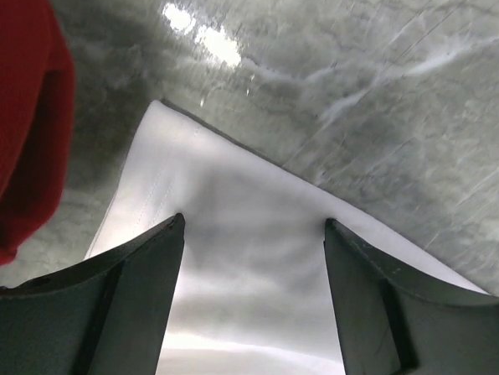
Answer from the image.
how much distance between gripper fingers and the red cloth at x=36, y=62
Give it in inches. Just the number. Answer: 4.0
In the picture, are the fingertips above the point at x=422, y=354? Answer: yes
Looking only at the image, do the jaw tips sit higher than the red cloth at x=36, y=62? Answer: no
